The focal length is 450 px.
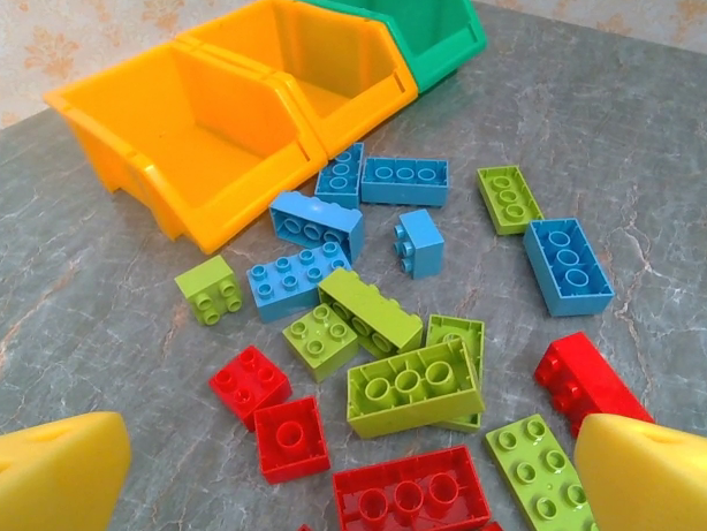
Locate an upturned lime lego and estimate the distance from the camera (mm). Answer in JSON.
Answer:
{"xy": [415, 387], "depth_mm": 219}

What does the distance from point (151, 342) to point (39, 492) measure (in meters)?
0.228

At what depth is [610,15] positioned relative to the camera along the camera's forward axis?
22.24 inches

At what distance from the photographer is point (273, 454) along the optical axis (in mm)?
216

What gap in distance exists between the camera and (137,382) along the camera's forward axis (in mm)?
263

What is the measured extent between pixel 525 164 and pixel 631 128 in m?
0.114

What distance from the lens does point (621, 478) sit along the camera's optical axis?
81 mm

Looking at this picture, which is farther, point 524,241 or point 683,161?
point 683,161

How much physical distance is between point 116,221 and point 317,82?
0.804ft

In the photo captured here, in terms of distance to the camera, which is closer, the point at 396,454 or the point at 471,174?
the point at 396,454

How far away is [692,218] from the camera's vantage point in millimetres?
330

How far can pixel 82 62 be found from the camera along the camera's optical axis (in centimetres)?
50.7

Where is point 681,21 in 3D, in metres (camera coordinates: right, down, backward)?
(0.375, -0.280, -0.523)

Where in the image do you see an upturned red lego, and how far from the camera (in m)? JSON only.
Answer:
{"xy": [410, 497], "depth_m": 0.204}

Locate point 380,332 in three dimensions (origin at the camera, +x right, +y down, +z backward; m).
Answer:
(0.014, 0.036, -0.243)

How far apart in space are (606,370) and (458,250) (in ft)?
0.412

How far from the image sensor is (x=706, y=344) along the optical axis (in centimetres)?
26.4

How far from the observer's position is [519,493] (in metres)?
0.209

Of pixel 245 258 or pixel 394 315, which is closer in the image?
pixel 394 315
